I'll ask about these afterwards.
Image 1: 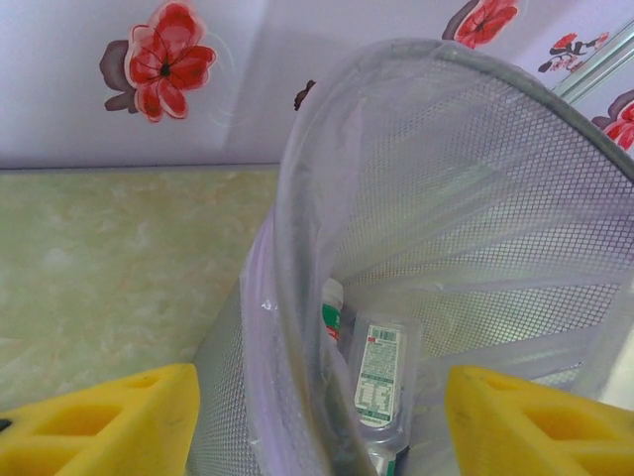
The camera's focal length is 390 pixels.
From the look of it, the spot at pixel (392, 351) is 0.32 m from the camera.
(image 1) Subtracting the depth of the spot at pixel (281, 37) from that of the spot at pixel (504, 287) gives -0.05 m.
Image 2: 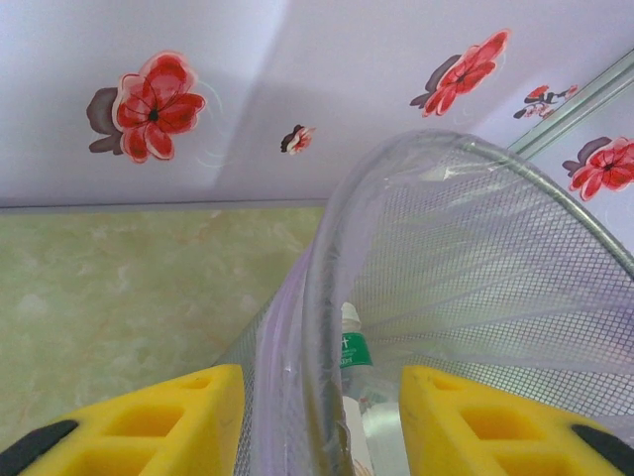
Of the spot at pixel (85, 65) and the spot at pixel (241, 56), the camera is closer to the spot at pixel (85, 65).
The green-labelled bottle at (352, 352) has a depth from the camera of 0.31 m.
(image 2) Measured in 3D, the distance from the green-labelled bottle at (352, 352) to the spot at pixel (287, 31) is 0.26 m.
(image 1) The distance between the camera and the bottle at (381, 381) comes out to 0.31 m.
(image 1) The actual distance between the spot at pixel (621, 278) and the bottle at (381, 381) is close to 0.18 m.
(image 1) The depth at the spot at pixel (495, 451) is 0.07 m.
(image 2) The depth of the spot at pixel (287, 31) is 0.31 m.
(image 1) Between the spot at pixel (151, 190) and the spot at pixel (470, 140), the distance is 0.30 m.
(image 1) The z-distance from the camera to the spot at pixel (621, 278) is 0.24 m.
